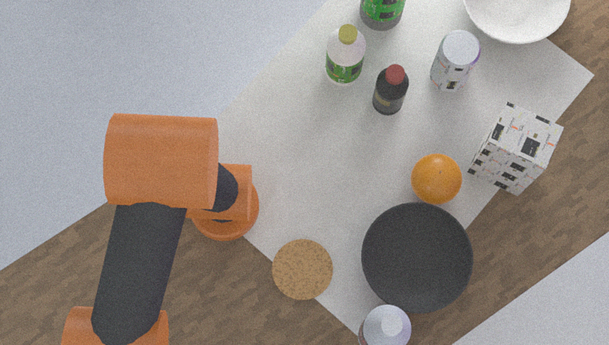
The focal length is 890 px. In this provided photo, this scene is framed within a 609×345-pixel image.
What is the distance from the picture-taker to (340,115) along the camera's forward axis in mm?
1517

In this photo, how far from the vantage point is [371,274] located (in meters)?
1.425

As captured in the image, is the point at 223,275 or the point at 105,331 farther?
the point at 223,275

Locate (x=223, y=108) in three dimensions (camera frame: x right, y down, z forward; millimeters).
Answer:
(-227, -181, 2495)

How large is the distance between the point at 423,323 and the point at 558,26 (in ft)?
1.795

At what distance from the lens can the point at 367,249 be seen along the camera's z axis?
1.430 metres

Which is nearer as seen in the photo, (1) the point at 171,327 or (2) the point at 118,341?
(2) the point at 118,341

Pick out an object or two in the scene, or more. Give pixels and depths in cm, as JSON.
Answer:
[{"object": "coaster", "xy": [302, 269], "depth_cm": 144.6}, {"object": "bowl", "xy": [417, 257], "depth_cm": 145.2}]

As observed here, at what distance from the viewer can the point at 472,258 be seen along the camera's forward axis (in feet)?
4.634

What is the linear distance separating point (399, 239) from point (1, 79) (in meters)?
1.511

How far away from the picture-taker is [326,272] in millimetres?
1445

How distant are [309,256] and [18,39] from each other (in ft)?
4.814

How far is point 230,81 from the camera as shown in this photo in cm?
251.6

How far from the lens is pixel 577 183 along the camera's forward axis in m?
1.491

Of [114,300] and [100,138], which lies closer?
[114,300]

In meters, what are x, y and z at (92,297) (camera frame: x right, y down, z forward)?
(-0.344, 0.202, 1.438)

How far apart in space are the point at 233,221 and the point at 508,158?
1.457 feet

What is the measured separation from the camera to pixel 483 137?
4.873ft
